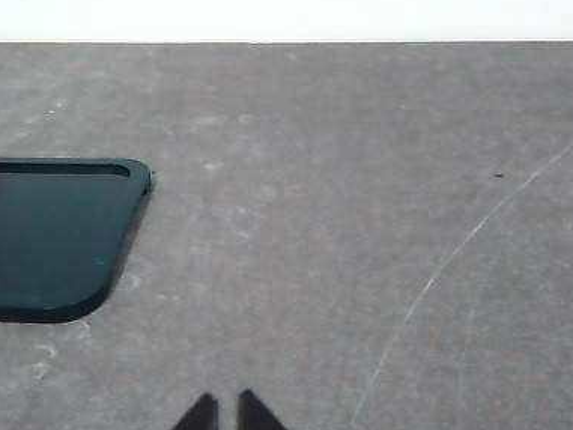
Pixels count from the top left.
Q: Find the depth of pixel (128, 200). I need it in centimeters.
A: 40.5 centimeters
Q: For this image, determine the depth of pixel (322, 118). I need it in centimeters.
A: 53.4 centimeters
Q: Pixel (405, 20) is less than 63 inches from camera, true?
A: Yes
